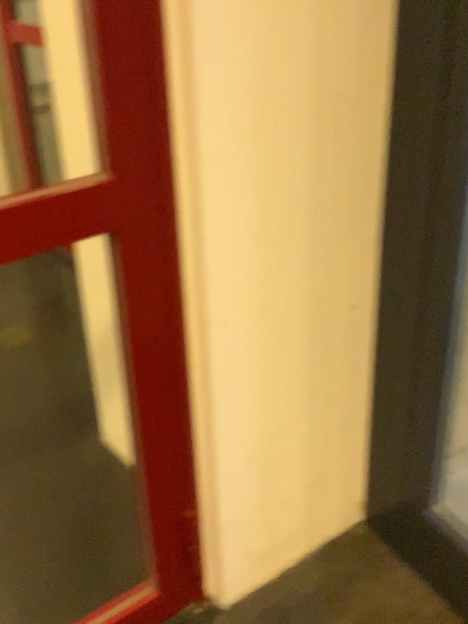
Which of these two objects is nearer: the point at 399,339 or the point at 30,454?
the point at 399,339

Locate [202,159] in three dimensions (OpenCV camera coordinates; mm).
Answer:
(-55, -273, 1299)

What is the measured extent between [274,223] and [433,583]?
0.96m

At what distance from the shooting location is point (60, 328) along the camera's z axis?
9.96 feet

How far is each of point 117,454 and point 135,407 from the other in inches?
24.2

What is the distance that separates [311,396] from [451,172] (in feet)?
1.87

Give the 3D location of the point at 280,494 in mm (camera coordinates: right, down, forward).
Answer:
(110, 430, 1746)

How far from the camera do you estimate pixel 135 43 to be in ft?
3.89

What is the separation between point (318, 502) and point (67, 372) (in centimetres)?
120

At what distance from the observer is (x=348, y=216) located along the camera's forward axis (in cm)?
151

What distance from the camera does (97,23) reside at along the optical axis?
119 centimetres

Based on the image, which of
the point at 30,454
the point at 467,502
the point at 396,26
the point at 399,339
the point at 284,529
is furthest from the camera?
the point at 30,454

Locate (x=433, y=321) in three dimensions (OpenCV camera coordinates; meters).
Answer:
(0.45, 0.02, 1.67)

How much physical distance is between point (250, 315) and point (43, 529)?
96cm

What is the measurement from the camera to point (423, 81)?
135cm

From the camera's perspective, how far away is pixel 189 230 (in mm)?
1328

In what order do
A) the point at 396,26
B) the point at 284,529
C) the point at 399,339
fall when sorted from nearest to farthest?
the point at 396,26 → the point at 399,339 → the point at 284,529

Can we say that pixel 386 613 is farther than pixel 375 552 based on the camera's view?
No

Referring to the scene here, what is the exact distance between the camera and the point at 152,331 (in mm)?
1443

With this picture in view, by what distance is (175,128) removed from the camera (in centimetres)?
122

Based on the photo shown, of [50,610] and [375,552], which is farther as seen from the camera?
[375,552]

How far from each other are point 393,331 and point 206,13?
0.82 meters

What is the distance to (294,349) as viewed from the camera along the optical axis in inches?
60.9
